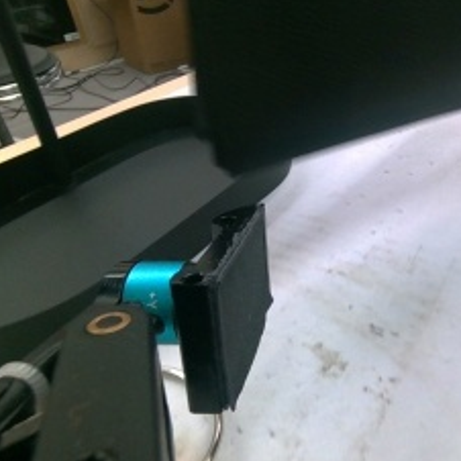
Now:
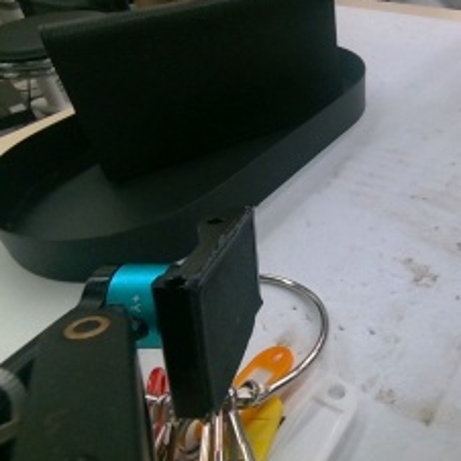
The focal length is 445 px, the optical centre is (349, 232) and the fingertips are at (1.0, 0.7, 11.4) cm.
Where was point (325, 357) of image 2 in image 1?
out of view
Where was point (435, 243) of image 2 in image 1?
[347, 325]
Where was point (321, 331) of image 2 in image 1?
[217, 435]
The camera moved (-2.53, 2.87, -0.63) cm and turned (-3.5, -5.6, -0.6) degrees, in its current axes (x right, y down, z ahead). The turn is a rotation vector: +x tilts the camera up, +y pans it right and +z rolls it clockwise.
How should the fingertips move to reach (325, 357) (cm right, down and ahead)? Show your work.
In image 1: out of view, so can't triangulate
Depth by eye ~ 19.2 cm
Right of the camera = (x - centre x) * depth / focal length = (325 - 349) * 19.2 / 445 = -1.0 cm
Down from the camera = (y - centre y) * depth / focal length = (357 - 232) * 19.2 / 445 = 5.4 cm
From the fingertips = (right, down, depth) - fingertips = (-1.0, 5.4, 19.2) - (1.0, 0.7, 11.4) = (-2.0, 4.7, 7.8) cm
If I closed now, would that point be between the fingertips? no
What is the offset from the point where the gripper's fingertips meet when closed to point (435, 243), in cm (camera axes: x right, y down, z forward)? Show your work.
In image 1: (347, 325)
Lens distortion: small
Corrected for the turn = (347, 325) rotated by (3.5, 5.6, 0.6) degrees = (390, 297)
Parallax in y = 297 - 243 = 54 px
Pixels from centre = 297 - 232 = 65 px
Depth = (focal length * move down - pixels from centre * move ahead) / parallax = (445 * 2.87 - 65 * (-0.63)) / 54 = (1277.15 - (-40.95)) / 54 = 1318.1 / 54 = 24.4 cm
Right of the camera = (x - centre x) * depth / focal length = (435 - 349) * 24.4 / 445 = 4.7 cm
Down from the camera = (y - centre y) * depth / focal length = (243 - 232) * 24.4 / 445 = 0.6 cm
From the fingertips = (right, down, depth) - fingertips = (4.7, 0.6, 24.4) - (1.0, 0.7, 11.4) = (3.7, -0.1, 13.0) cm
If I closed now, would that point be between the fingertips? no
